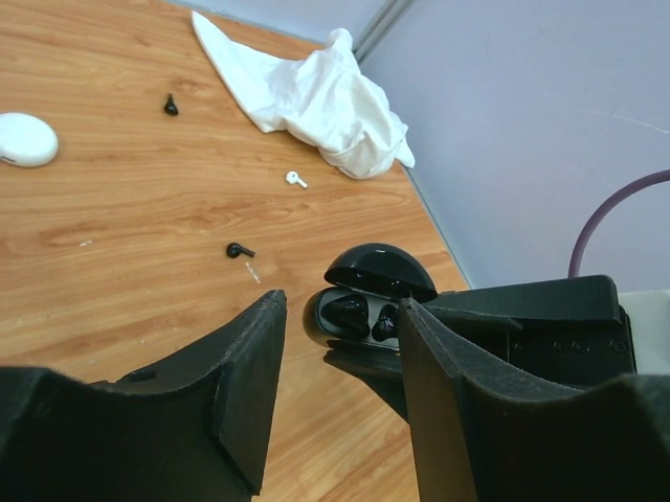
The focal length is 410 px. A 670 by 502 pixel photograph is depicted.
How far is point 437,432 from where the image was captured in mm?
92

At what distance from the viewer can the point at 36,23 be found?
1.366 feet

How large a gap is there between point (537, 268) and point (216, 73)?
589 mm

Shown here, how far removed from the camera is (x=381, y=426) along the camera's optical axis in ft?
1.459

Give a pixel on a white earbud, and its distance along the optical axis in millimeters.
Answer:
[295,178], 538 millimeters

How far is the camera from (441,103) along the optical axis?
2.510 feet

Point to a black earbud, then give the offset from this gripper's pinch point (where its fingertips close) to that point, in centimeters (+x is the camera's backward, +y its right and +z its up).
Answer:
(239, 250), offset (-28.2, -10.7, 2.3)

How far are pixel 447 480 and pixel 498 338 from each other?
5.32 inches

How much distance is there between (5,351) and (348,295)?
10.66 inches

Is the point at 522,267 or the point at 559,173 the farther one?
the point at 522,267

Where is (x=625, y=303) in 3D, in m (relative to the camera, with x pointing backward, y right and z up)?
(-0.190, 0.133, -0.023)

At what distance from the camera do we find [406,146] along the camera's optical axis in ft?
2.523

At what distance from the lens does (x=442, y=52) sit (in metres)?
0.747

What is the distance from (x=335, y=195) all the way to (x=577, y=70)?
41.0 cm

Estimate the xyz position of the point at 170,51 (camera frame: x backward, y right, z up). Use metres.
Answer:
(-0.515, -0.218, 0.258)

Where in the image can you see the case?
[366, 303]

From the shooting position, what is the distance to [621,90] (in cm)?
57.3

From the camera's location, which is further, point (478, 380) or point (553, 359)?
point (553, 359)

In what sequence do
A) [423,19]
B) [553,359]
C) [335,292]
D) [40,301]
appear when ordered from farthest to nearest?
[423,19], [40,301], [553,359], [335,292]

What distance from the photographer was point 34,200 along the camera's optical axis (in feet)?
1.106
